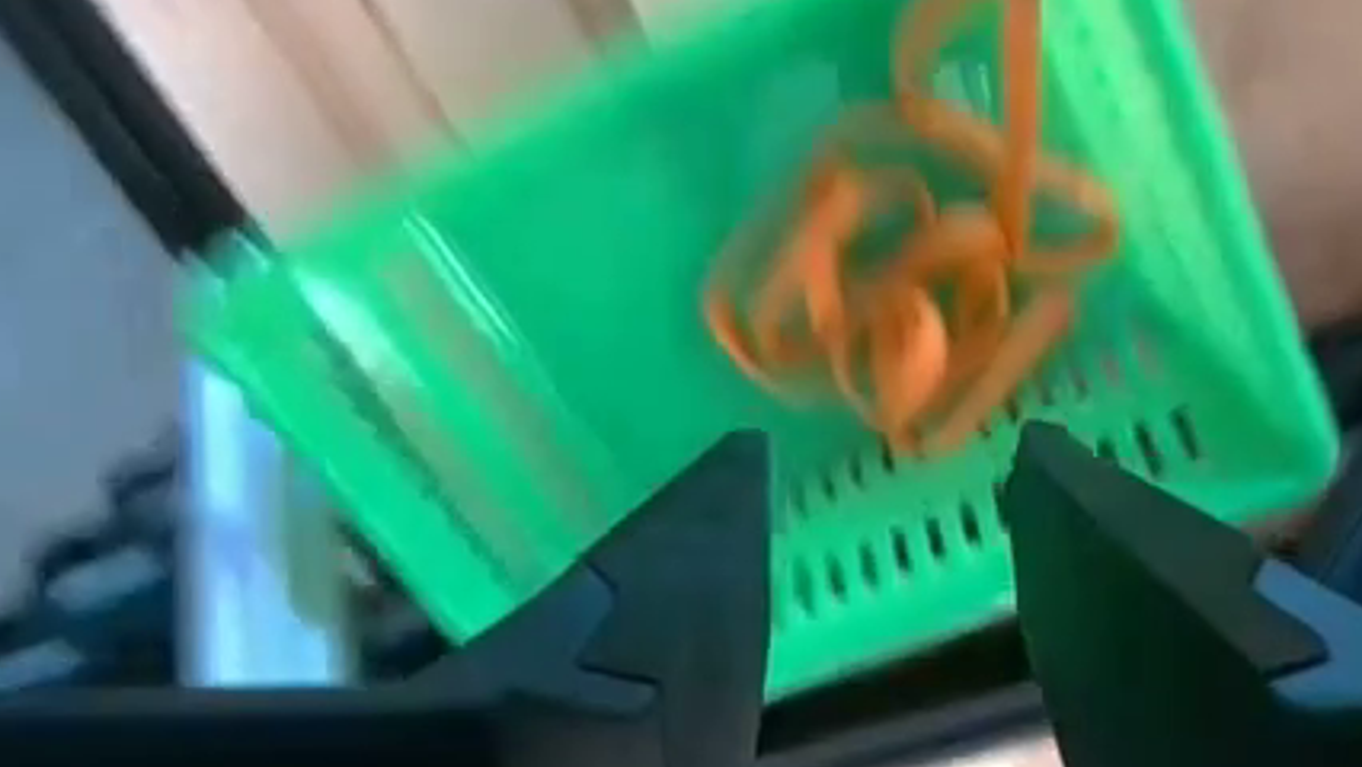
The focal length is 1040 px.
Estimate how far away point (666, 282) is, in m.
0.212
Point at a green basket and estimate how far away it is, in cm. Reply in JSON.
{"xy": [461, 343], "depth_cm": 20.8}
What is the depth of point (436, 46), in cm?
19.6
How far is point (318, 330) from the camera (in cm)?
17.7
